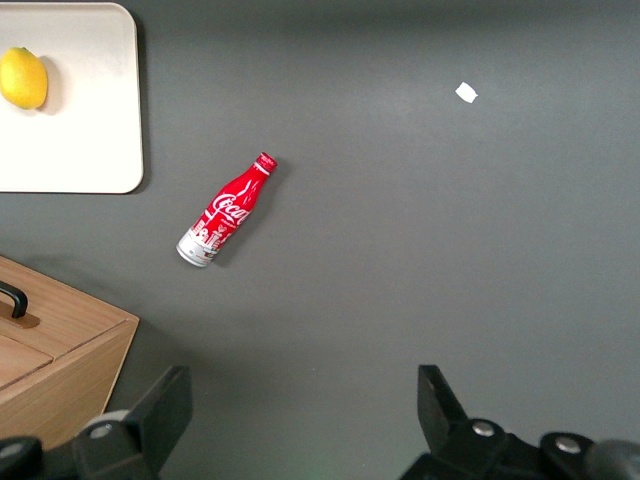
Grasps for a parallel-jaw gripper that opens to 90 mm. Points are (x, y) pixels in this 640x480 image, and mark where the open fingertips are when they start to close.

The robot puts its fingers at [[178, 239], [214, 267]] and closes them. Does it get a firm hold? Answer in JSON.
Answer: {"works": false, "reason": "off_balance"}

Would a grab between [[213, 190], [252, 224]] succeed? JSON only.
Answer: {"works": true}

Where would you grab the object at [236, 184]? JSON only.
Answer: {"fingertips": [[212, 192], [250, 225]]}

